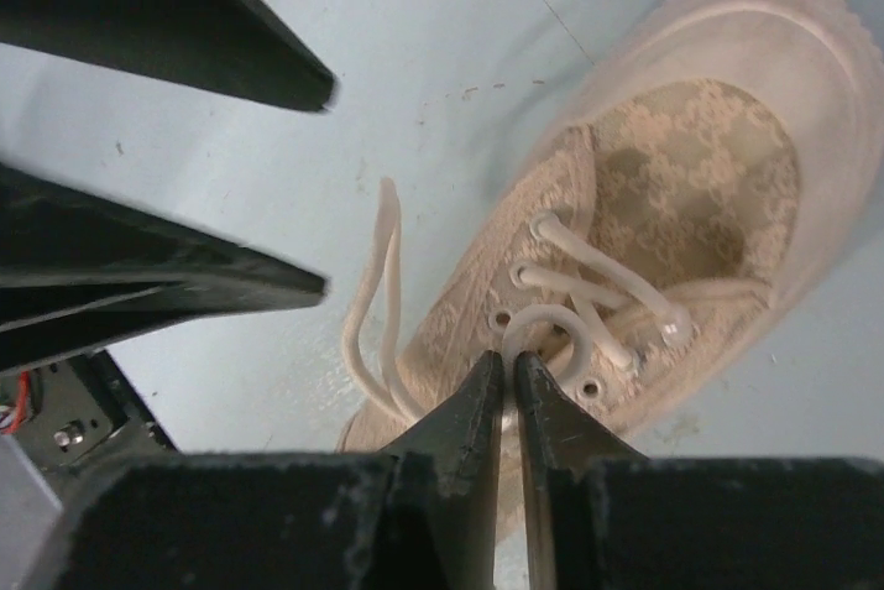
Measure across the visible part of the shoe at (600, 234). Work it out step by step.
True size ≈ 8.8 cm
Edges: (540, 140), (698, 387)
Size in pixels = sqrt((698 - 540)^2 + (387 - 140)^2) = 293 px
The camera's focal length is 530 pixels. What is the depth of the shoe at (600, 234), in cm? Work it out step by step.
Depth = focal length * true size / size in pixels = 530 * 8.8 / 293 = 15.9 cm
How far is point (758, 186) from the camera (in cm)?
14.0
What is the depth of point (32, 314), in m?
0.091
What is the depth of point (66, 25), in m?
0.113
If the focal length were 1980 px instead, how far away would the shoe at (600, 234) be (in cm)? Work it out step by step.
Depth = focal length * true size / size in pixels = 1980 * 8.8 / 293 = 59.5 cm
